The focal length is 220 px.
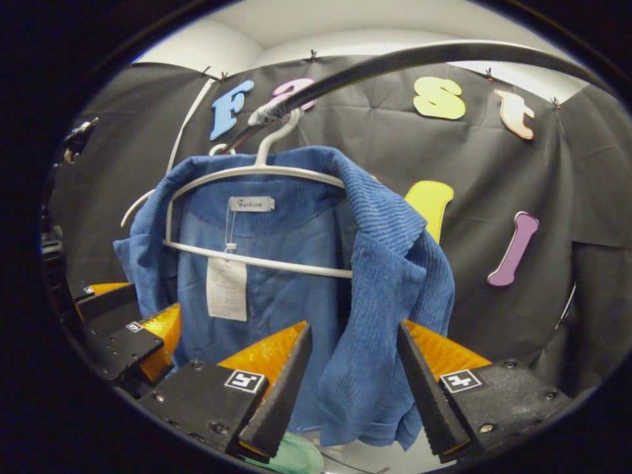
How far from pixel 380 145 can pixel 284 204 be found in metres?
0.517

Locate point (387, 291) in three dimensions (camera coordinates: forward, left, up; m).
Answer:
(0.129, -0.047, -0.042)

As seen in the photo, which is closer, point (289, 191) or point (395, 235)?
point (395, 235)

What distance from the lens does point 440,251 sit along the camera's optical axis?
0.149 m

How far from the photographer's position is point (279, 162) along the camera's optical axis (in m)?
0.191

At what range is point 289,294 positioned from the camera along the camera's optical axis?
8.09 inches

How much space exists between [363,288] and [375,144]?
590 millimetres

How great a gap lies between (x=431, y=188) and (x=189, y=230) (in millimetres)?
577

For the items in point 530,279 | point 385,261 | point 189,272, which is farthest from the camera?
point 530,279

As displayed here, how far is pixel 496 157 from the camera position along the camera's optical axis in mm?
438

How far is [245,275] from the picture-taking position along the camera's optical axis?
0.703 ft

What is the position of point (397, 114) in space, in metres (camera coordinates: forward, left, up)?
(0.548, -0.249, 0.468)

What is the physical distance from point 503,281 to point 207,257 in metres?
0.771

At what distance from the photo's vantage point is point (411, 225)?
145 millimetres

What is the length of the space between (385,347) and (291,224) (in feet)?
0.476

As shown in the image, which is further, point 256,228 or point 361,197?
point 256,228

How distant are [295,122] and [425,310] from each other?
230mm

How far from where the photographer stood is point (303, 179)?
185 mm

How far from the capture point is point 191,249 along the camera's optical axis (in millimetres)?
217

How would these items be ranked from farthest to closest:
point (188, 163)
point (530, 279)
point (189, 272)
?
1. point (530, 279)
2. point (189, 272)
3. point (188, 163)

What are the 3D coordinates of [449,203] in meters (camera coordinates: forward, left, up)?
(0.502, -0.374, 0.114)

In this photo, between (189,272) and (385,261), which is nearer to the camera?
(385,261)

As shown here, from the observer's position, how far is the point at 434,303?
0.468 feet
